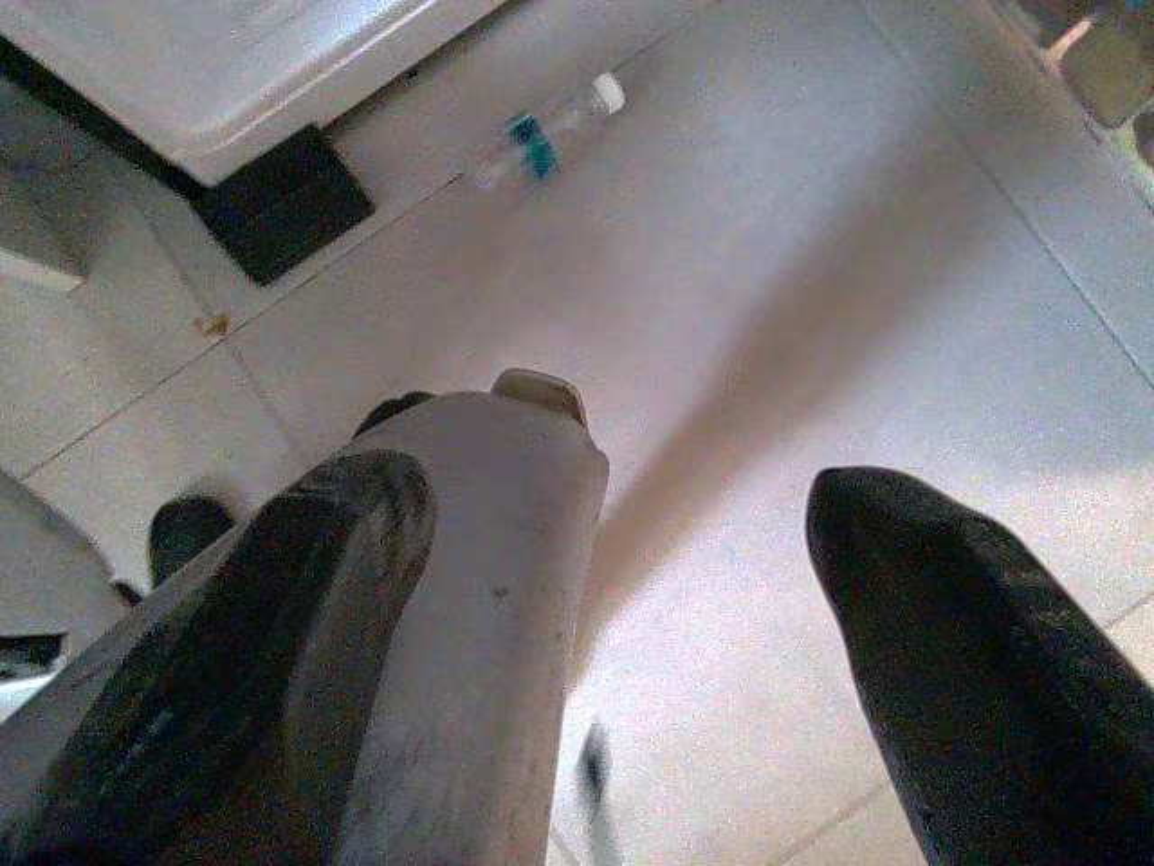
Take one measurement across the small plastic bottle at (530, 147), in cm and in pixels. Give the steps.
Real size ≈ 13.4 cm
Edges: (487, 190), (607, 73)
Size in the image = sqrt((607 - 487)^2 + (190 - 73)^2) = 168 px
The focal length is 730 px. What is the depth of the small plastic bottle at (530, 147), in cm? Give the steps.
Depth = focal length * real size / size in the image = 730 * 13.4 / 168 = 58.2 cm
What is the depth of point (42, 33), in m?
0.404
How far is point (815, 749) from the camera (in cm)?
59.4
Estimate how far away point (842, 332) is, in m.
0.587
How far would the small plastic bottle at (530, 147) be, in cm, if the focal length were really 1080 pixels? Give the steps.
Depth = focal length * real size / size in the image = 1080 * 13.4 / 168 = 86.1 cm
